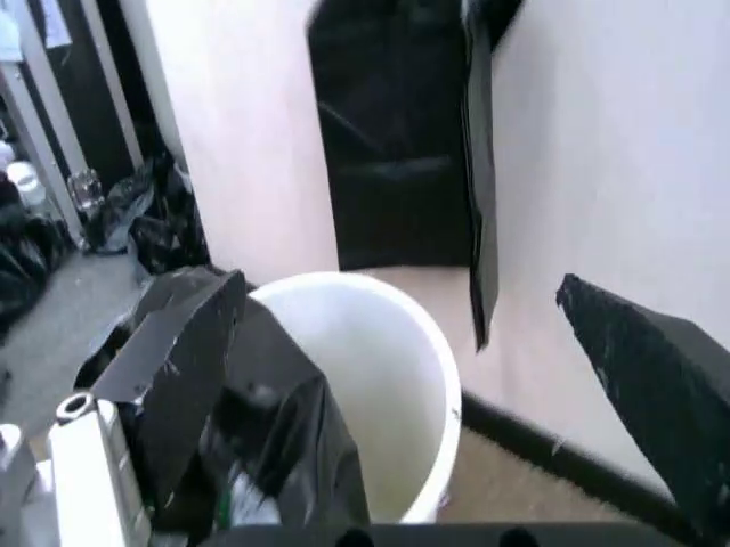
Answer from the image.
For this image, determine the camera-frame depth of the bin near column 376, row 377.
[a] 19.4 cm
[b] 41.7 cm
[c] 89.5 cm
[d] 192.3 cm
[b]
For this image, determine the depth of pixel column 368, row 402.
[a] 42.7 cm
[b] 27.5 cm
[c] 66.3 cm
[a]
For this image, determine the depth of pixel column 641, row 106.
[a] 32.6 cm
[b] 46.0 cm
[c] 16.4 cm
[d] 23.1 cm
[a]
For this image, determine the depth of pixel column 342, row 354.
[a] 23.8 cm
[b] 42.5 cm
[b]
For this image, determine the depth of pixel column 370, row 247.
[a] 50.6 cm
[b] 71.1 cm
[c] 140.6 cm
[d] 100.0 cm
[a]
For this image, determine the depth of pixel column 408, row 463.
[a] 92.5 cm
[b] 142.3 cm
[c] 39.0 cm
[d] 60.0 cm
[c]
